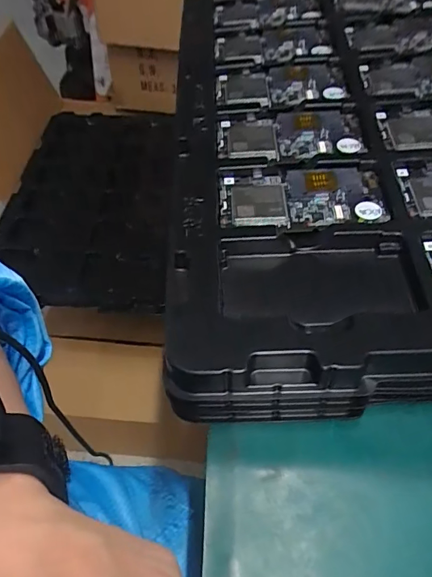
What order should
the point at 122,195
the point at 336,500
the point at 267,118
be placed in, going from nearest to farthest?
the point at 336,500 < the point at 267,118 < the point at 122,195

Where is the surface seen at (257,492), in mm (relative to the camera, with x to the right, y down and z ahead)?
(25, 124, 248)

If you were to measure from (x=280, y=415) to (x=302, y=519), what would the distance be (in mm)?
66

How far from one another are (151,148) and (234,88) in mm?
572

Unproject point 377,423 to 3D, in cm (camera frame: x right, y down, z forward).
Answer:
(10.4, 8.8, 27.1)

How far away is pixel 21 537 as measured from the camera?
117mm

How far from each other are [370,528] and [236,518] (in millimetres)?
77

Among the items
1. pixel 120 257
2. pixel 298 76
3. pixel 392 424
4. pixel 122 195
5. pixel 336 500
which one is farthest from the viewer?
pixel 122 195

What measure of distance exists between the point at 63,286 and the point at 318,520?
1.907 ft

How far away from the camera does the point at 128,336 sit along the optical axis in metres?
0.907

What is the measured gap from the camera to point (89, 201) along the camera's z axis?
87.2 cm

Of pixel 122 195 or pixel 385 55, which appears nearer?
pixel 385 55

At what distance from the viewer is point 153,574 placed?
0.115m

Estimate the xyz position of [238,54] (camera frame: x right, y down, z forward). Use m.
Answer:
(0.025, -0.245, 0.533)

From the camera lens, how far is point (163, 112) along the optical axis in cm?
115.2

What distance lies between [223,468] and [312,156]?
0.272 metres

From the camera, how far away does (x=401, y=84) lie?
46.7 cm

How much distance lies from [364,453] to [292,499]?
0.177ft

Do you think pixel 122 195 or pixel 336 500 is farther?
pixel 122 195

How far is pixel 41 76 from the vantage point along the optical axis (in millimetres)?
1052

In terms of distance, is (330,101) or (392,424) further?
(330,101)

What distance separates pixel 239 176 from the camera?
15.21 inches

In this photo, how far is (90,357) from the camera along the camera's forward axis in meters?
0.875
